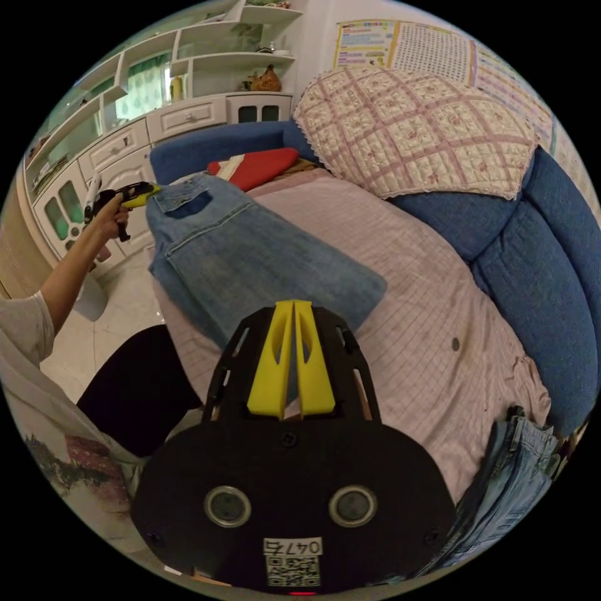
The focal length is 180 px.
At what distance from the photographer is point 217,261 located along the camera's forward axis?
302 millimetres

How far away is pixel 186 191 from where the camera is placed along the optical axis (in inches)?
17.36

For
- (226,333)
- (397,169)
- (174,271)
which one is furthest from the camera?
(397,169)

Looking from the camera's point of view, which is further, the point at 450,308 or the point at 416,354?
the point at 450,308

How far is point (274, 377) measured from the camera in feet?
0.234

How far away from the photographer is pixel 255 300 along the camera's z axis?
270 mm

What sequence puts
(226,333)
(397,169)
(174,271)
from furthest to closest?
(397,169) → (174,271) → (226,333)

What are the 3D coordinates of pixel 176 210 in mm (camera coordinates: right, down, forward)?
(-370, -283, 391)

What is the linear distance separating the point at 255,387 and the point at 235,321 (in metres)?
0.201

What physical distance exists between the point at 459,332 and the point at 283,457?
41.1 cm

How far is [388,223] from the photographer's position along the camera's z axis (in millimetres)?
428

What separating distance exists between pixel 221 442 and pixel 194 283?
29.8cm

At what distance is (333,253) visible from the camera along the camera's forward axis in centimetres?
33.0

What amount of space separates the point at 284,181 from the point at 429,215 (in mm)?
495

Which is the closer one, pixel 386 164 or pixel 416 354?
pixel 416 354

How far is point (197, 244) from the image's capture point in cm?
32.2

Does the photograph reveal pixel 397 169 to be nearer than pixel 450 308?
No

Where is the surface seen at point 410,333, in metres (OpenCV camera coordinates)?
(0.188, 0.047, 0.276)

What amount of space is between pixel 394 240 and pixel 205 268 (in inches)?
17.30

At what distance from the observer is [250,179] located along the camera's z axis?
50.7cm

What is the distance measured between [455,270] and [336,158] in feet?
1.874

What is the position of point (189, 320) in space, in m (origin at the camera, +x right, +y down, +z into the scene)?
(-0.187, 0.021, 0.254)

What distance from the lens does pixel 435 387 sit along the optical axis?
0.227m
